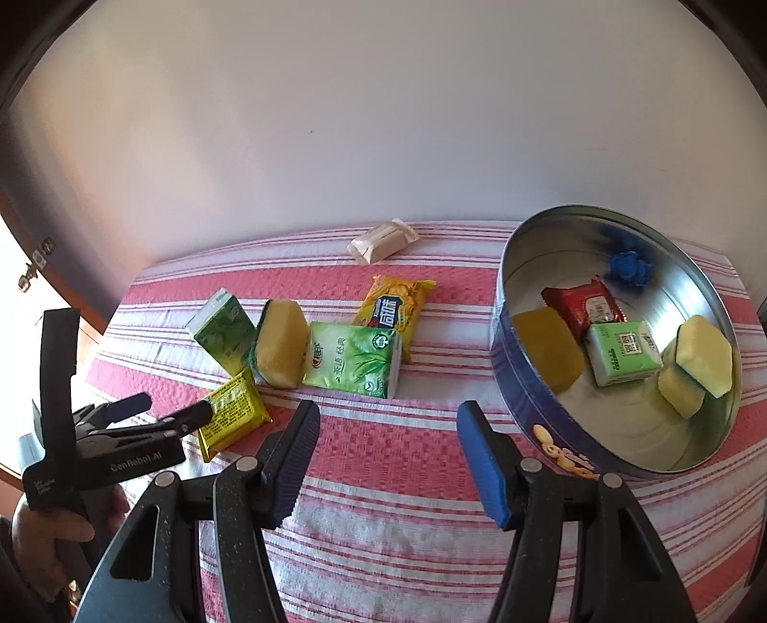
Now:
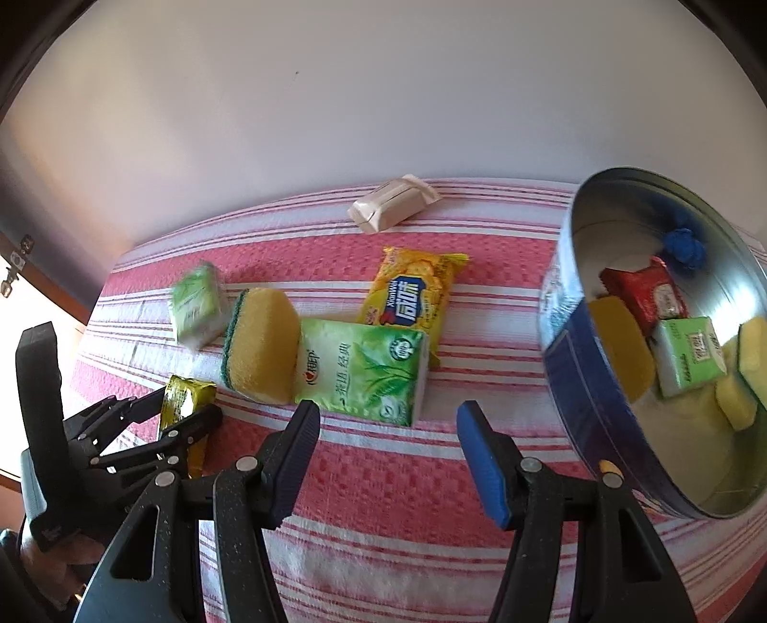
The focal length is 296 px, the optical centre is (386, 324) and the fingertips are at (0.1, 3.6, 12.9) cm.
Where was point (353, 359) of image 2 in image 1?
[347, 348]
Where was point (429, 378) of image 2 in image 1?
[402, 368]
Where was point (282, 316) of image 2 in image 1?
[296, 320]
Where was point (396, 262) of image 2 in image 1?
[381, 286]
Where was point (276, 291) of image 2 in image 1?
[292, 301]
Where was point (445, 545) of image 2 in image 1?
[412, 495]
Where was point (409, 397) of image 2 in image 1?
[385, 375]
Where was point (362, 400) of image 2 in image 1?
[352, 377]
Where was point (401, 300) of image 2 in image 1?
[383, 313]
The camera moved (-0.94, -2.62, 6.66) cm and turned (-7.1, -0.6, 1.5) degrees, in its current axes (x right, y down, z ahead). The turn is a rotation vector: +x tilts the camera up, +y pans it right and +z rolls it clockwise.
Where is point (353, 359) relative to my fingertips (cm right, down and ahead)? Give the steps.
Same point in image 1: (347, 348)
Lens distortion: small
Corrected for the turn = (347, 348) rotated by (7.1, 0.6, -1.5) degrees = (350, 312)
Shift in y = 312 - 359 = -47 px
Pixels from centre = 312 - 324 = -12 px
Depth = (focal length * move down - pixels from centre * move ahead) / shift = (296 * (-2.62) - (-12) * 6.66) / (-47) = (-775.52 - (-79.92)) / (-47) = -695.6 / (-47) = 14.8 cm
Right of the camera = (x - centre x) * depth / focal length = (353 - 386) * 14.8 / 296 = -1.7 cm
Down from the camera = (y - centre y) * depth / focal length = (359 - 324) * 14.8 / 296 = 1.8 cm
From the fingertips = (right, down, depth) - fingertips = (-1.7, 1.8, 14.8) - (0.1, 3.6, 12.9) = (-1.8, -1.8, 1.9) cm
Between the fingers? no
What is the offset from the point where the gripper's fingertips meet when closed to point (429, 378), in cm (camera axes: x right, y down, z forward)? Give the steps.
Same point in image 1: (402, 368)
Lens distortion: small
Corrected for the turn = (402, 368) rotated by (7.1, 0.6, -1.5) degrees = (406, 331)
Shift in y = 331 - 378 = -47 px
Pixels from centre = 331 - 324 = 7 px
Depth = (focal length * move down - pixels from centre * move ahead) / shift = (296 * (-2.62) - 7 * 6.66) / (-47) = (-775.52 - 46.62) / (-47) = -822.14 / (-47) = 17.5 cm
Right of the camera = (x - centre x) * depth / focal length = (429 - 386) * 17.5 / 296 = 2.5 cm
Down from the camera = (y - centre y) * depth / focal length = (378 - 324) * 17.5 / 296 = 3.2 cm
From the fingertips = (right, down, depth) - fingertips = (2.5, 3.2, 17.5) - (0.1, 3.6, 12.9) = (2.4, -0.4, 4.6) cm
Between the fingers? no
